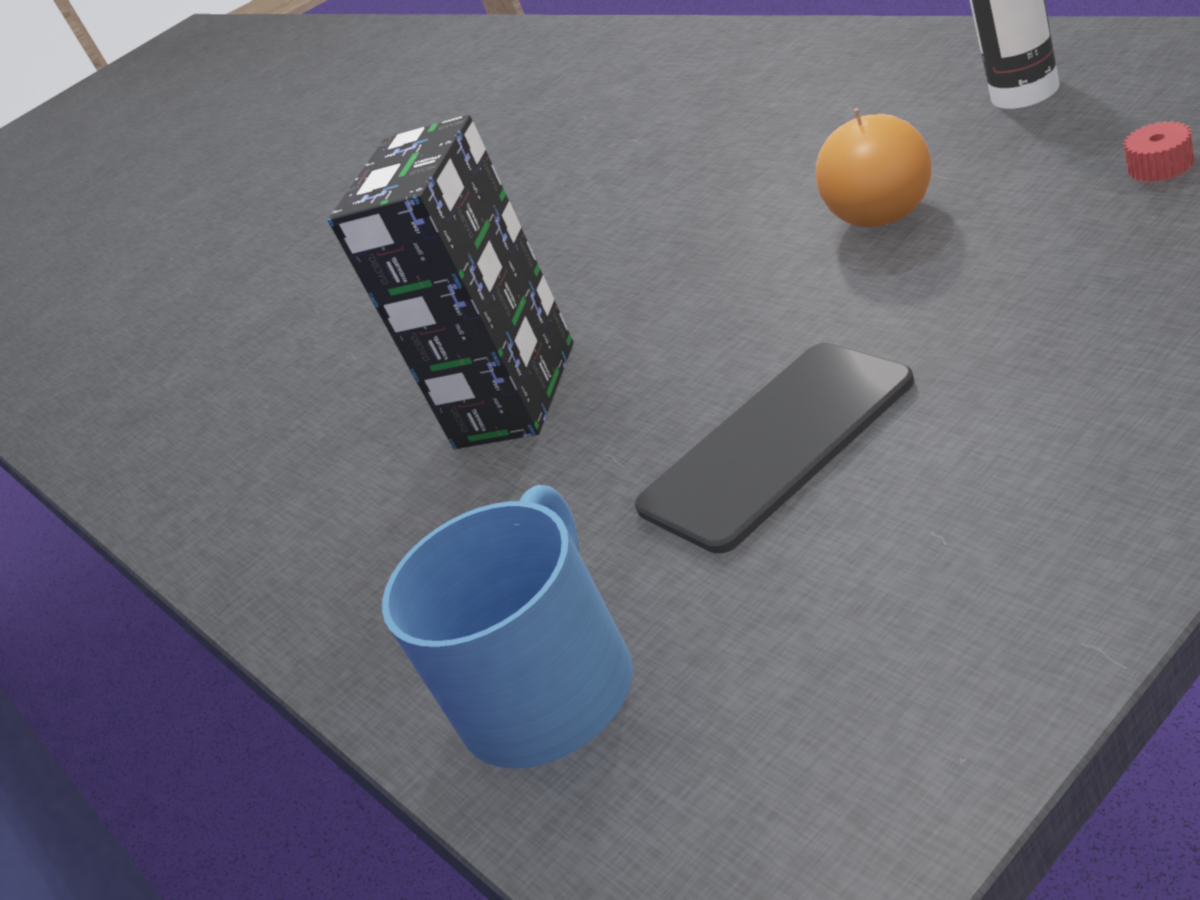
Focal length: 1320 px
What's the as-the-crow-flies distance from the mug seen at x=524, y=660 to the phone seen at x=772, y=446 (m)? Answer in a sentence.

The Euclidean distance from the mug seen at x=524, y=660 to the phone seen at x=772, y=446 measures 0.202 meters.

Are the camera and the spot at pixel x=542, y=668 more than 0.4 meters apart? Answer yes or no.

yes

Can you estimate how far the box seen at x=455, y=282 is from the gear seen at x=1159, y=151 (m)? Answer in a sentence.

The straight-line distance between the gear seen at x=1159, y=151 and the box seen at x=455, y=282 is 0.404 meters.

Distance of the gear seen at x=1159, y=151 from the lens (m)? Answer in a sentence.

The gear seen at x=1159, y=151 appears at a camera distance of 0.745 meters.

The phone seen at x=772, y=446 or the mug seen at x=524, y=660, which one's closer? Answer in a sentence.

Between the mug seen at x=524, y=660 and the phone seen at x=772, y=446, the one closer to the camera is the mug.

